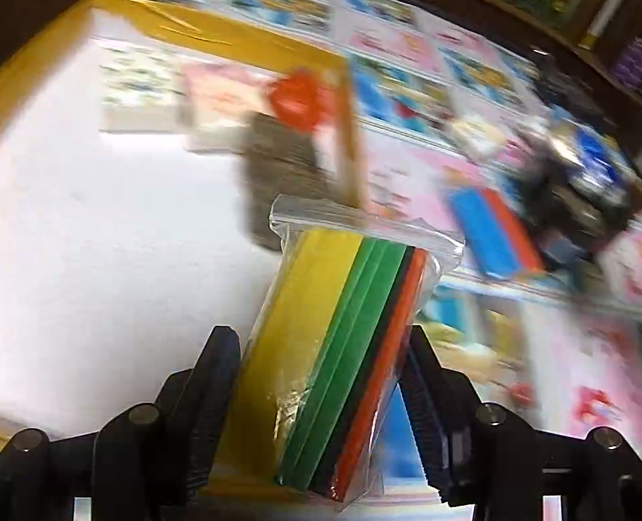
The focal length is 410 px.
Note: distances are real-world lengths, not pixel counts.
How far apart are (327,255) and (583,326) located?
281mm

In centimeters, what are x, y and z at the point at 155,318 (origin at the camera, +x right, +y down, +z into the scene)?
(-7.7, 2.8, 17.9)

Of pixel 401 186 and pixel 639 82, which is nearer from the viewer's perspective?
pixel 401 186

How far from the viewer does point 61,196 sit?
192 millimetres

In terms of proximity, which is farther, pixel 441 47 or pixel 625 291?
pixel 441 47

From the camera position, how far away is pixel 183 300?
189 mm

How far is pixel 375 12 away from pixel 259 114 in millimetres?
416

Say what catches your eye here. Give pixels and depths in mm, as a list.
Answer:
- desk (636, 392): 263 mm
- yellow-edged tray (229, 22): 286 mm

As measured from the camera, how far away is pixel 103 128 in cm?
22.6

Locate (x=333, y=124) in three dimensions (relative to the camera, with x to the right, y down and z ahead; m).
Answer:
(0.009, -0.096, 0.282)

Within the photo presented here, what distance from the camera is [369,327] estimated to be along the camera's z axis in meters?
0.102

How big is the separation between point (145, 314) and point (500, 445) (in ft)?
0.526

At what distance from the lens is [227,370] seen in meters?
0.095

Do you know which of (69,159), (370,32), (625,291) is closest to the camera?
(69,159)

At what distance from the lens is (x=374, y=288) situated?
10.6cm

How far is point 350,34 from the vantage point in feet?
1.463

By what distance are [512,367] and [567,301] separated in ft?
0.337

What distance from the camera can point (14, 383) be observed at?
134 millimetres
